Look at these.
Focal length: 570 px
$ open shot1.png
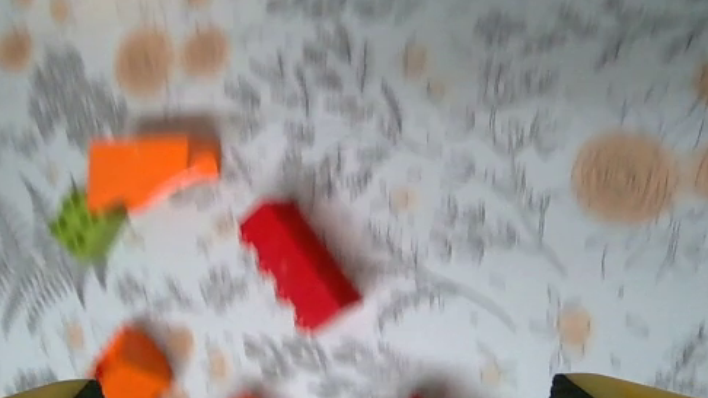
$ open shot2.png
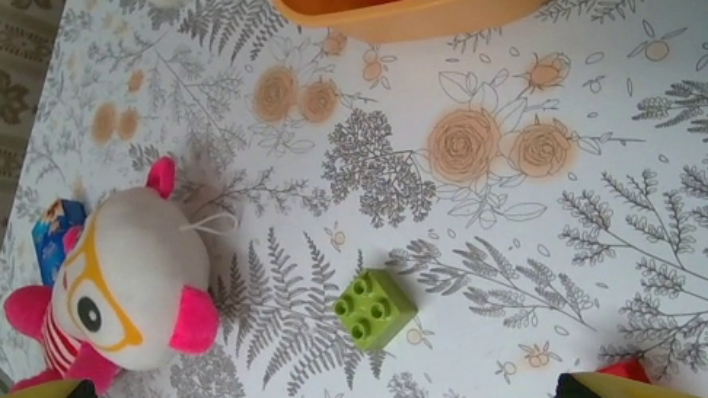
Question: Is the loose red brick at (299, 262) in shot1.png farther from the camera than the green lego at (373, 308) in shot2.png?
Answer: no

